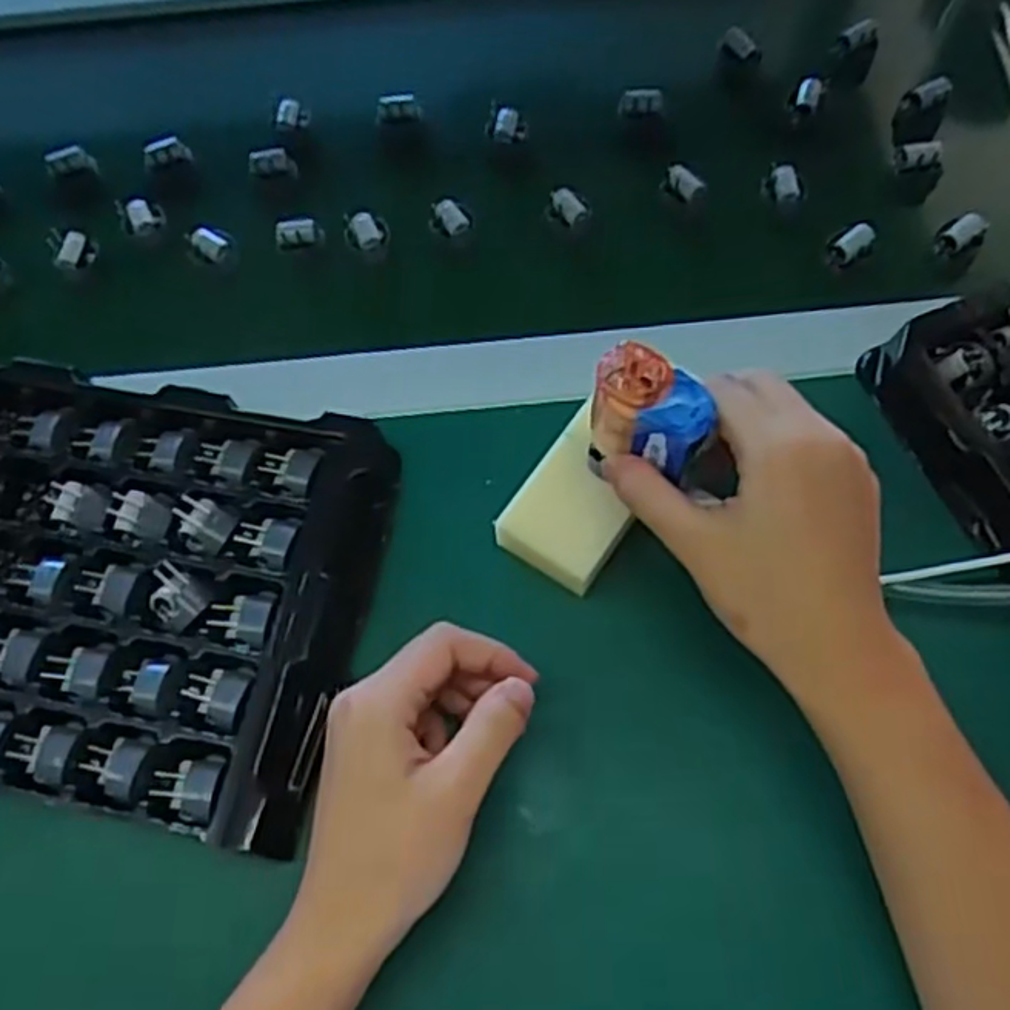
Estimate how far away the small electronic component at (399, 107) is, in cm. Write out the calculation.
Opposite edges: (376, 113), (421, 108)
True size ≈ 2.8 cm
Size in the image = √((421 − 376)² + (113 − 108)²) = 45 px
Focal length ≈ 930 px
Depth = focal length × true size ÷ size in the image = 930 × 2.8 ÷ 45 = 57.9 cm
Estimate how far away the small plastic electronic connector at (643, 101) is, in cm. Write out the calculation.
Opposite edges: (617, 104), (664, 104)
True size ≈ 2.9 cm
Size in the image = 664 − 617 = 47 px
Depth = focal length × true size ÷ size in the image = 930 × 2.9 ÷ 47 = 57.4 cm
